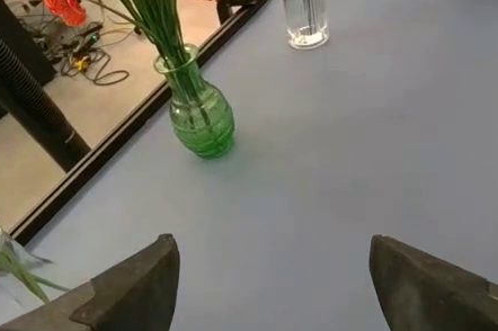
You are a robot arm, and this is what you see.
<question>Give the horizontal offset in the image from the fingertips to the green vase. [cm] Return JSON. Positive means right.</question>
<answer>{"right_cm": -6.0}</answer>
